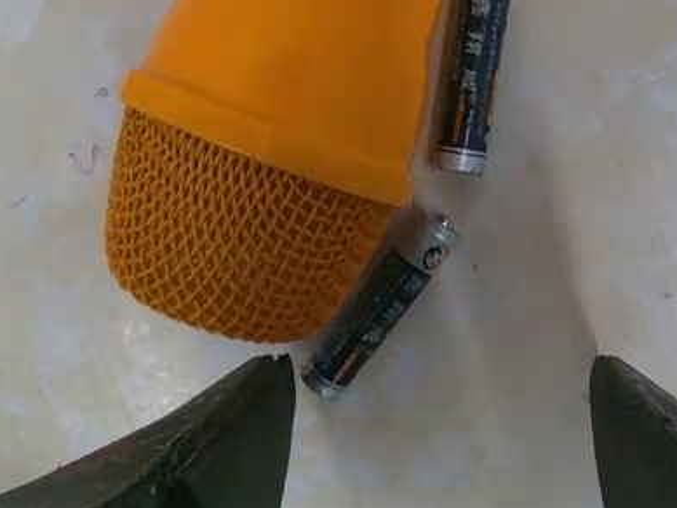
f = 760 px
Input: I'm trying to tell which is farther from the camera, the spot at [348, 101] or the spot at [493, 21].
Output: spot at [493, 21]
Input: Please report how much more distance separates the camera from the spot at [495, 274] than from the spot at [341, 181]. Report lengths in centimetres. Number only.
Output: 3.9
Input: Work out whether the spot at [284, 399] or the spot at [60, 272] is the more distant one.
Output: spot at [60, 272]
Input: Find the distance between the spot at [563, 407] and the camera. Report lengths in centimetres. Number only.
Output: 15.0
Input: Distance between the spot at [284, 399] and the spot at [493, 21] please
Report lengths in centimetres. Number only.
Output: 7.9
